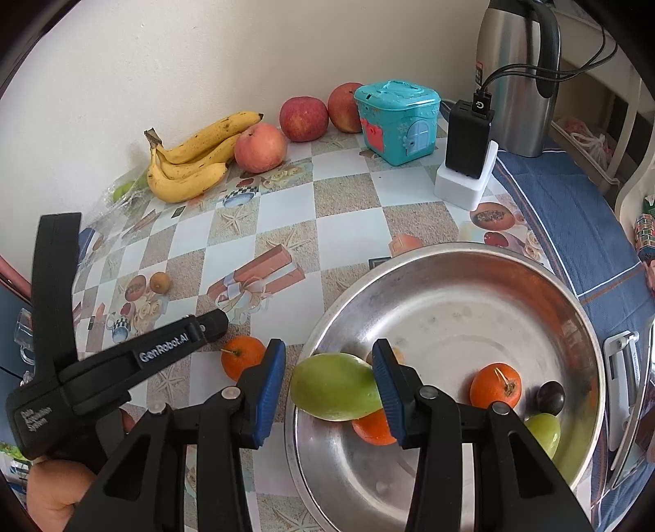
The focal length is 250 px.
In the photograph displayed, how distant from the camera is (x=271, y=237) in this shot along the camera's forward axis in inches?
9.84

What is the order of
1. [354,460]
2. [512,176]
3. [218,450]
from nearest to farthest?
1. [218,450]
2. [354,460]
3. [512,176]

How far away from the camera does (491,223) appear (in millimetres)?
203

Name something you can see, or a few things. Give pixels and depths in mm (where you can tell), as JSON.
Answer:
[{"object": "orange", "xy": [241, 356], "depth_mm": 166}, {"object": "steel bowl", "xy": [471, 250], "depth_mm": 159}, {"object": "dark plum", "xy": [551, 397]}, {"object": "teal box", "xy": [395, 123], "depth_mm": 212}, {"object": "green mango", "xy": [334, 387], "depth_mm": 106}, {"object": "green fruit", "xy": [543, 434]}]

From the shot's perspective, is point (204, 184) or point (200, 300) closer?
point (200, 300)

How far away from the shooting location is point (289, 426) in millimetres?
133

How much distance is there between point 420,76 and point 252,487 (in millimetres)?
580

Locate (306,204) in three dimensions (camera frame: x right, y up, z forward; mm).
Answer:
(-21, 83, 260)

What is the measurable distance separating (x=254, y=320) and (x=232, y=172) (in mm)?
253

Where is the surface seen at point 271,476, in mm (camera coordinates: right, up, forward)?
(-41, -146, 143)

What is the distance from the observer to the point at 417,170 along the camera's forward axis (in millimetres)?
256

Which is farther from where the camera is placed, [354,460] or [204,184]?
[204,184]

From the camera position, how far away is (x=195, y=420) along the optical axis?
67mm

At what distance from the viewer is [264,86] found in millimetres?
314

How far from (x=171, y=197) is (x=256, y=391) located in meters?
0.366

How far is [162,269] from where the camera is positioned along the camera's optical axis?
0.893 feet

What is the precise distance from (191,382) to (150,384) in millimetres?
63

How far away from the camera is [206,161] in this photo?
32.2 cm
